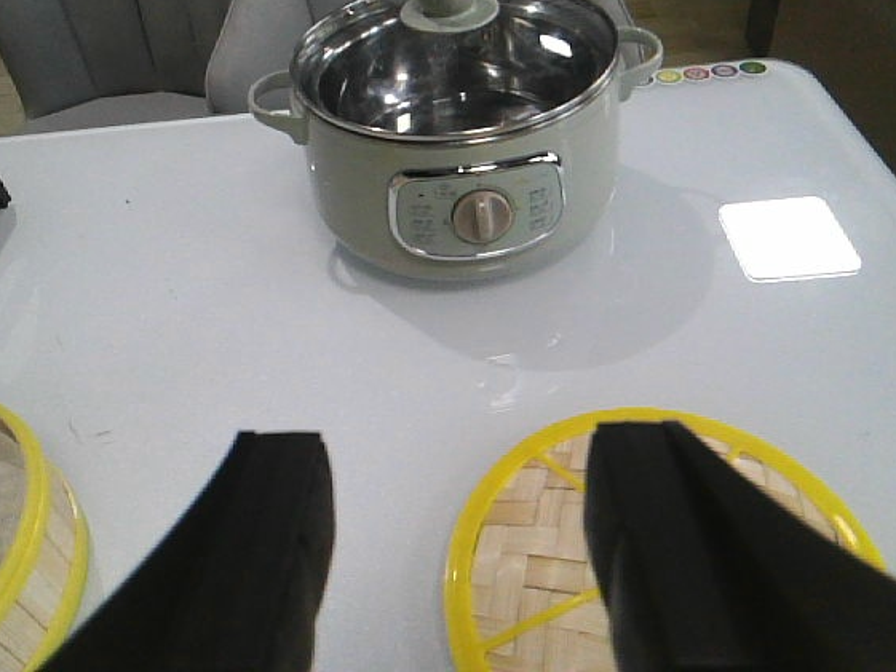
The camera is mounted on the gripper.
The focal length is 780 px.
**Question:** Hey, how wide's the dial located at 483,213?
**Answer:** 4.1 cm

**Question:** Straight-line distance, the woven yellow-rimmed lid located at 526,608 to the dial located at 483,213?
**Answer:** 24.1 cm

